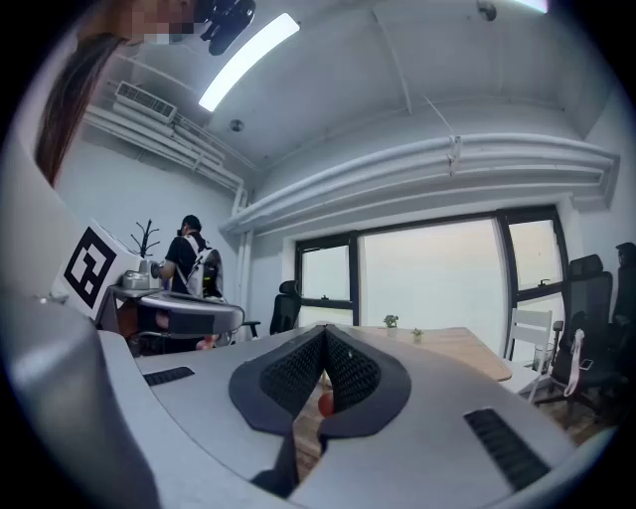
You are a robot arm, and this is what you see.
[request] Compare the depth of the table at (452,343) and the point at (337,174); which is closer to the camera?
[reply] table at (452,343)
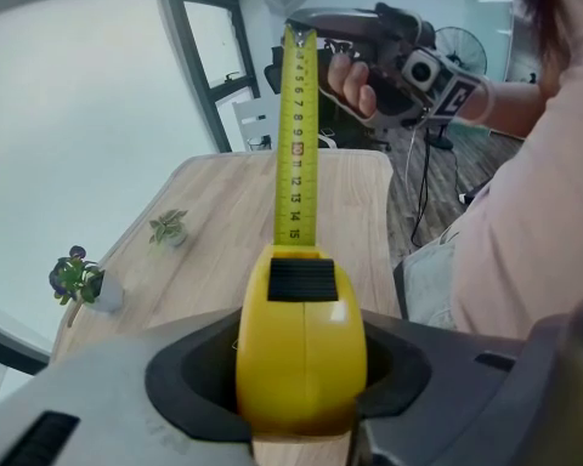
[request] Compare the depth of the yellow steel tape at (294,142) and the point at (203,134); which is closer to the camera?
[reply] yellow steel tape at (294,142)
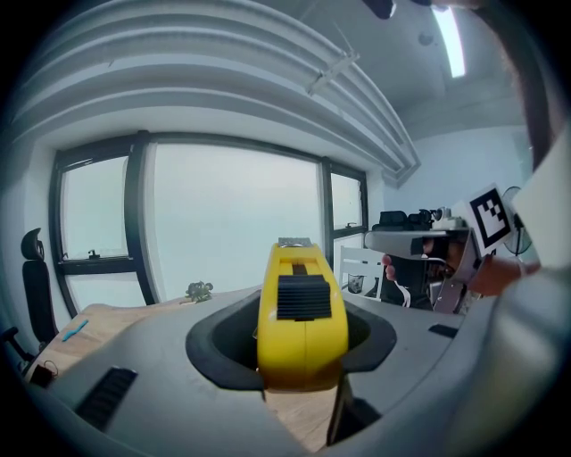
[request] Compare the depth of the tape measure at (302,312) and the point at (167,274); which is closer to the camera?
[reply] tape measure at (302,312)
